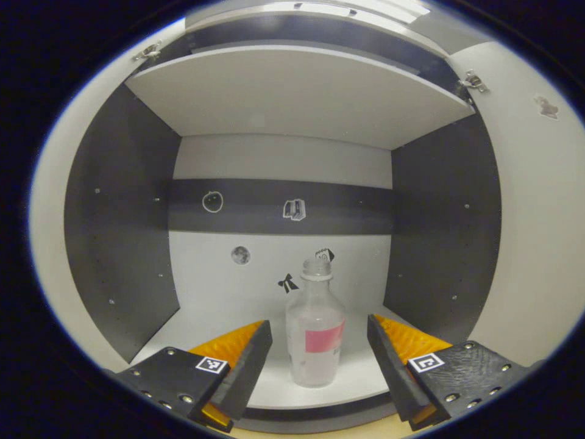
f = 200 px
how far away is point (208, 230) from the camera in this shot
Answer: Approximately 0.38 m
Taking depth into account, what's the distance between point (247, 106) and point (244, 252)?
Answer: Approximately 0.31 m
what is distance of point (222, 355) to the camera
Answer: Approximately 0.09 m
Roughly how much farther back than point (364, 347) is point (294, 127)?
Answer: Approximately 0.11 m
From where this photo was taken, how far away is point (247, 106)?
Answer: Approximately 0.27 m
